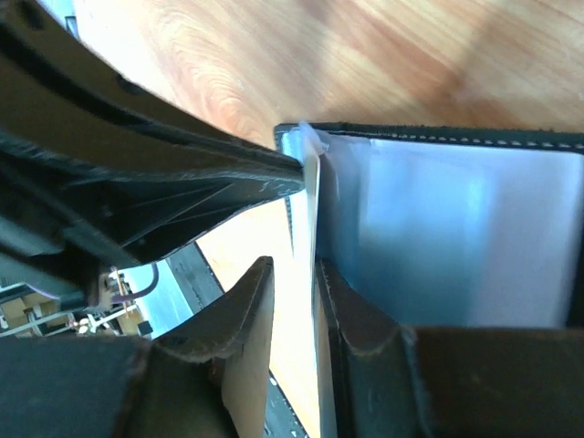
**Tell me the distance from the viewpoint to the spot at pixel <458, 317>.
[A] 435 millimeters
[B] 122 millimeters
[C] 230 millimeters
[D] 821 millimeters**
B

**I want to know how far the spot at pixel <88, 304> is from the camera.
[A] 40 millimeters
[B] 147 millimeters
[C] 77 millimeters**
B

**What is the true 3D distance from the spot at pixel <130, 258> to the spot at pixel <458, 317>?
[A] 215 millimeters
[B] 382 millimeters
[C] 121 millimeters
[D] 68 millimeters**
C

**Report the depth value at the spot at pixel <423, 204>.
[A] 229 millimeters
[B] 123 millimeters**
B

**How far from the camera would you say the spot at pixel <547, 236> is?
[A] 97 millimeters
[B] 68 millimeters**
A

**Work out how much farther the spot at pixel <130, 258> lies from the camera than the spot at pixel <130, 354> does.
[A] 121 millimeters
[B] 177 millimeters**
A

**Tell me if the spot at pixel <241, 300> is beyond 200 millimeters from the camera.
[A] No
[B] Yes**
A

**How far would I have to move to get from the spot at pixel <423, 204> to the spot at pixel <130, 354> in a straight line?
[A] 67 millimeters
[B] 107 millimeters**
B

